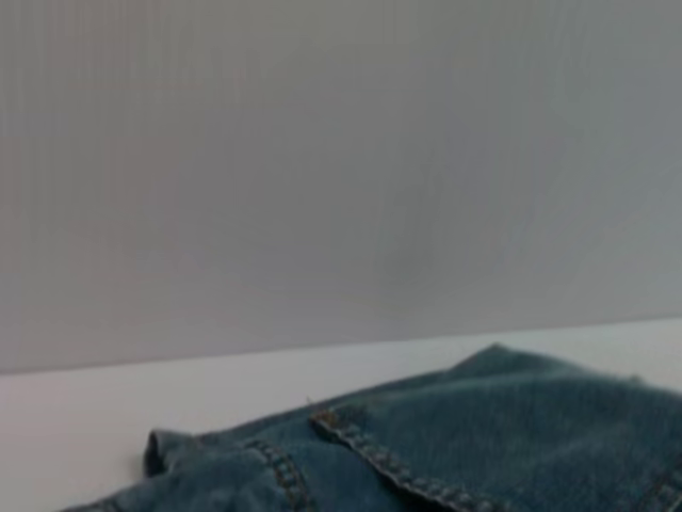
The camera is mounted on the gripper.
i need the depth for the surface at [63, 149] about 29.5 cm
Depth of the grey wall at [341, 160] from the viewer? about 34.6 cm
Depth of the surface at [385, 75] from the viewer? about 33.6 cm
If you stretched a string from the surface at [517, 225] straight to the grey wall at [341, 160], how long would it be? about 13.1 cm
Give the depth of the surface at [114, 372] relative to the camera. about 34.0 cm
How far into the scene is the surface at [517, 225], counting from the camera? about 40.8 cm
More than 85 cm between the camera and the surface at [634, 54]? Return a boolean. false
